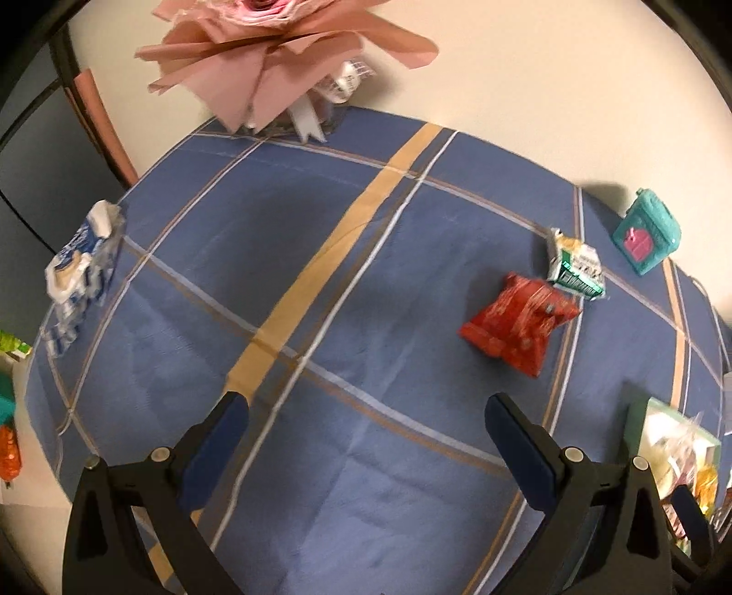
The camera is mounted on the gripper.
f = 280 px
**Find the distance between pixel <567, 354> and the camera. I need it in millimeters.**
I'd say 195 mm.

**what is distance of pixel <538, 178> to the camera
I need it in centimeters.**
About 29.0 cm from the camera.

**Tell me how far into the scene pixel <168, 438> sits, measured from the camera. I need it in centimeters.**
Somewhere near 17.0 cm.

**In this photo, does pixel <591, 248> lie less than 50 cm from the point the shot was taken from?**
yes

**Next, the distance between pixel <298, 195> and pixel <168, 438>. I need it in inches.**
10.3 in or so.

